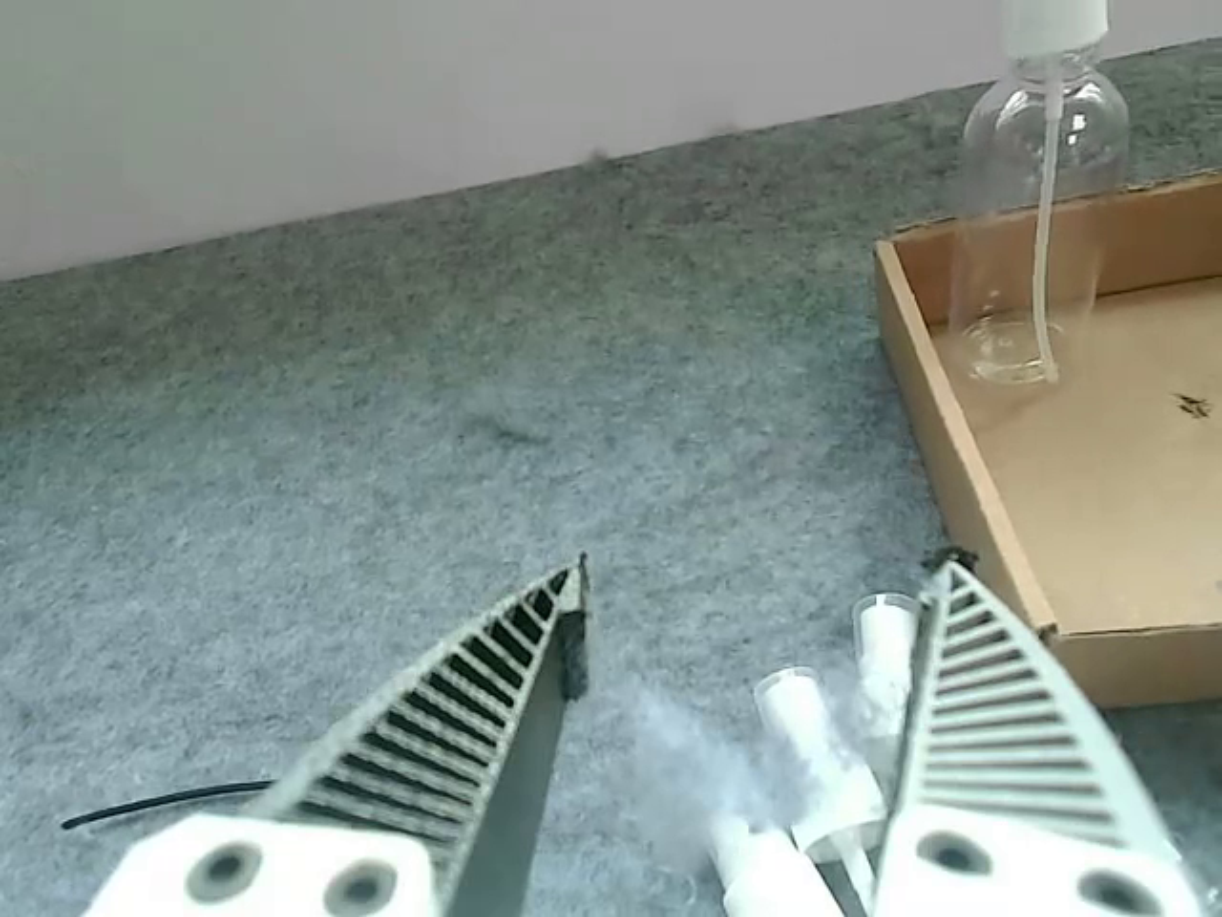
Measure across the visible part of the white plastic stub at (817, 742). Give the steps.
Actual size ≈ 4.0 cm
Edge pixels: (797, 670), (842, 832)
Size in the image = √((842 - 797)² + (832 - 670)²) = 168 px
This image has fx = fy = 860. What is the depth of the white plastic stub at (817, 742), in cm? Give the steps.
Depth = focal length · actual size / size in the image = 860 · 4.0 / 168 = 20.5 cm
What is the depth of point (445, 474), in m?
0.313
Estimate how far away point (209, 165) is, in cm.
44.2
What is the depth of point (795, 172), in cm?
39.7
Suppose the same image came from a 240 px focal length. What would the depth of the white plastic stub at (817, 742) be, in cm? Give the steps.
Depth = focal length · actual size / size in the image = 240 · 4.0 / 168 = 5.7 cm
